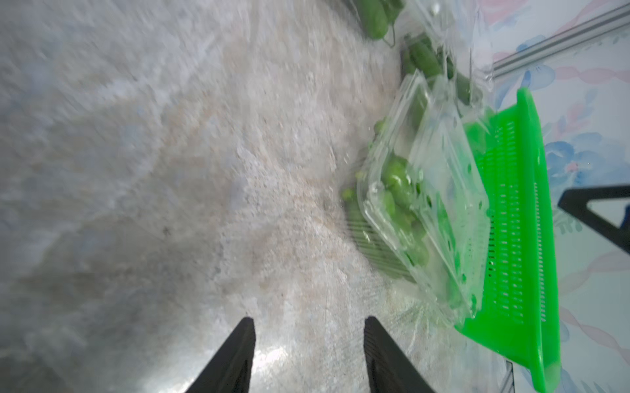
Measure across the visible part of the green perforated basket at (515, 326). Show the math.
True size ≈ 30.3 cm
Edge pixels: (501, 111), (509, 359)
Apparent size = √((509 − 501)² + (359 − 111)²) = 248 px
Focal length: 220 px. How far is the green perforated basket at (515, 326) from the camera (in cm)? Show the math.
Depth = focal length × true size ÷ apparent size = 220 × 30.3 ÷ 248 = 26.9 cm
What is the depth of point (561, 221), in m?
0.514
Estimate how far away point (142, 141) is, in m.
0.105
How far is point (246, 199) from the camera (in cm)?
13.5
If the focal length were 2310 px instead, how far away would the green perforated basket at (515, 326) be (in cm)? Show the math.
Depth = focal length × true size ÷ apparent size = 2310 × 30.3 ÷ 248 = 282.2 cm
